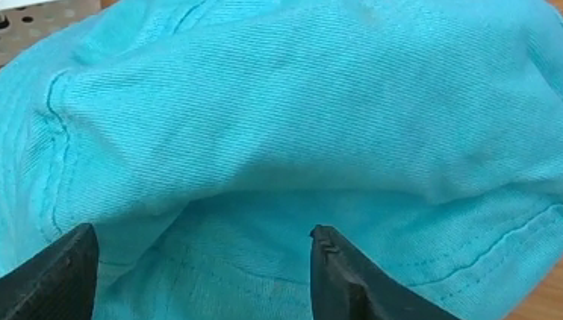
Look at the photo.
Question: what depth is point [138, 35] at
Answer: approximately 18.1 centimetres

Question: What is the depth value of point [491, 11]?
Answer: approximately 17.2 centimetres

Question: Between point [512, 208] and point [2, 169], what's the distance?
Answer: approximately 14.3 centimetres

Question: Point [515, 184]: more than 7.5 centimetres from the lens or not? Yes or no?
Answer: yes

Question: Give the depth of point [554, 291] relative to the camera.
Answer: approximately 42.9 centimetres

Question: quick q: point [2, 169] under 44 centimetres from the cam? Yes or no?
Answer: yes

